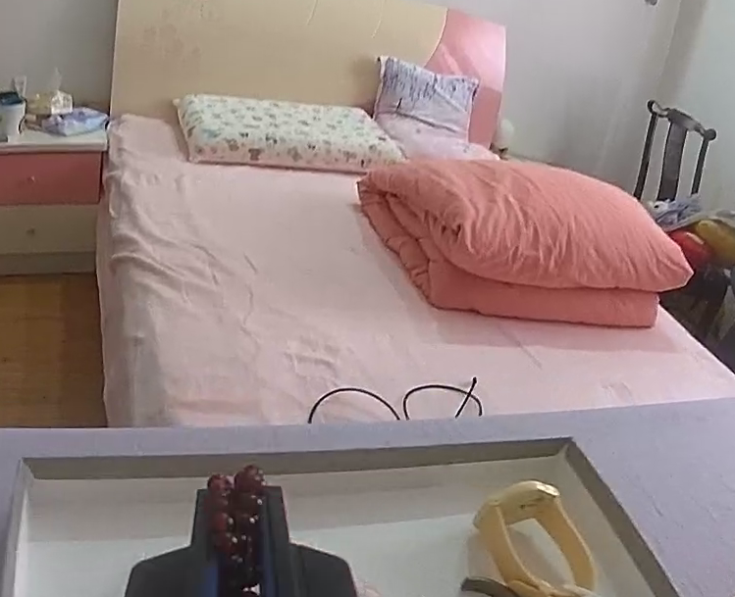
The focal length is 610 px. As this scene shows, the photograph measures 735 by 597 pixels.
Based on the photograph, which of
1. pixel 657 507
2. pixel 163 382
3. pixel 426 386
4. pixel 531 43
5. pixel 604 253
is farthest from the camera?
pixel 531 43

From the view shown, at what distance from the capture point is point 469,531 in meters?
0.318

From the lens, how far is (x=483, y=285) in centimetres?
120.7

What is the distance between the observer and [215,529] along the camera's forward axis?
4.18 inches

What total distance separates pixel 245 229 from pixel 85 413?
1.865 ft

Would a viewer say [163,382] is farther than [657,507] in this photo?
Yes

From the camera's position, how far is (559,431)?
0.435 metres

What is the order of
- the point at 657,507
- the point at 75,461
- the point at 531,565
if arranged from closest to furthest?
the point at 75,461
the point at 531,565
the point at 657,507

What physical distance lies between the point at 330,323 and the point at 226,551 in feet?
3.159

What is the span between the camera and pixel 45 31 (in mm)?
1650

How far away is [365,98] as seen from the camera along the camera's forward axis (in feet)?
7.053

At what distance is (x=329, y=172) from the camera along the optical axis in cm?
176.5

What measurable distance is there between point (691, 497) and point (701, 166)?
253.9cm

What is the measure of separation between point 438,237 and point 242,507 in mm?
1136

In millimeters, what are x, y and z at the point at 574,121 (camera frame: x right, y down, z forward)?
(1016, -850, 2694)

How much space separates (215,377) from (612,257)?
2.941ft

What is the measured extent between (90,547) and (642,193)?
2.740 metres

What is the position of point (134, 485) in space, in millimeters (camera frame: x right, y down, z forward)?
(-111, 90, 265)

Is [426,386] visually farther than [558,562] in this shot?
Yes

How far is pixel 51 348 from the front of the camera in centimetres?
143.7

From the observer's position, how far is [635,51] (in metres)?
2.637

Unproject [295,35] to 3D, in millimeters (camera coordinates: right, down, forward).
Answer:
(-211, -917, 1951)

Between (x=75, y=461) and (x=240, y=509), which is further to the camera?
(x=75, y=461)
